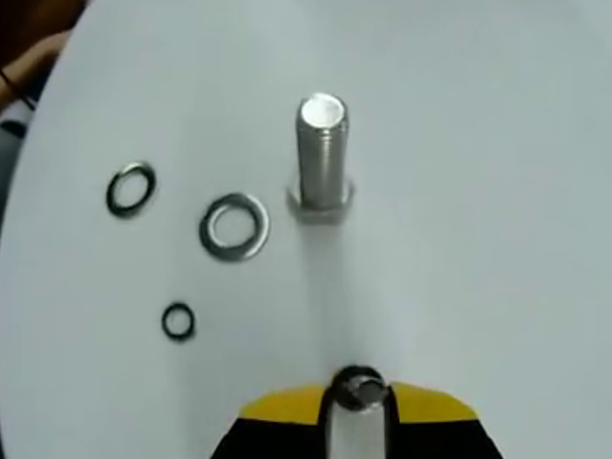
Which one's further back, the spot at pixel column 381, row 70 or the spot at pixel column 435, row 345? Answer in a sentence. The spot at pixel column 381, row 70 lies farther out.
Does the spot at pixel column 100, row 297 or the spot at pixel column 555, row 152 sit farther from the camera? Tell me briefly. Looks like the spot at pixel column 555, row 152.
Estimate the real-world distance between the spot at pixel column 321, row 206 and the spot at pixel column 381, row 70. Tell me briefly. Around 0.118 m, point to point.
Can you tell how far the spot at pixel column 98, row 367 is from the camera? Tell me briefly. Estimated at 0.152 m.
